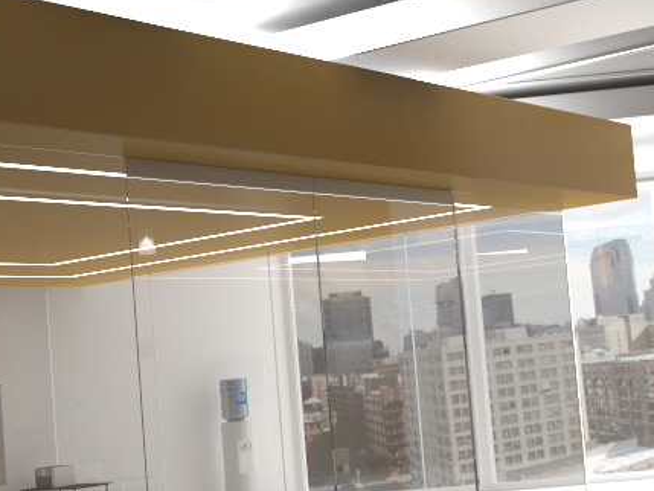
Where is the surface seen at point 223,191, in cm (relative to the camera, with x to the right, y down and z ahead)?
(-68, -36, 913)

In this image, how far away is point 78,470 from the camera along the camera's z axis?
7961 mm

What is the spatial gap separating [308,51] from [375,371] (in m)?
2.40

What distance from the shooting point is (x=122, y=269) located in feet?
27.5

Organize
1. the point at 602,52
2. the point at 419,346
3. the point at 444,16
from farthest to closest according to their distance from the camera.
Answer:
the point at 602,52, the point at 419,346, the point at 444,16

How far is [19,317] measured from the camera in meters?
7.80

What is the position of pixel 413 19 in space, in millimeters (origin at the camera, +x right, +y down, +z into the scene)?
(587, -1521, 9121)

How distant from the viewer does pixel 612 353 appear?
767 inches

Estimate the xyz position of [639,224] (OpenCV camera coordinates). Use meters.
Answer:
(4.59, -0.31, 19.56)

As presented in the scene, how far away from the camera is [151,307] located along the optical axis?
854cm

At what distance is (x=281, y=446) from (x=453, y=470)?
77.9 inches

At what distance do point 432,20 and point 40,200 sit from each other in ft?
9.27

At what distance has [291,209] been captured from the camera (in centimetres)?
962

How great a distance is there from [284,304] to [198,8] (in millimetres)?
2181

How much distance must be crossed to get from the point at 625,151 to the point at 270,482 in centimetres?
520

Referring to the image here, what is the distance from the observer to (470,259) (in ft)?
36.6

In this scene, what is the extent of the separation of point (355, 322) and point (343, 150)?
1390mm

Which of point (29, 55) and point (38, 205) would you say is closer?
point (29, 55)

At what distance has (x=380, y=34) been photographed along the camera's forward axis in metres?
9.31

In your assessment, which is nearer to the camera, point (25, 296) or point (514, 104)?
point (25, 296)

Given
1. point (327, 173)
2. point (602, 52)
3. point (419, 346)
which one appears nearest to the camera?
point (327, 173)

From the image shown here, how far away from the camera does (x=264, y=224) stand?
939 centimetres

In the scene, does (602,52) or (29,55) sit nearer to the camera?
(29,55)
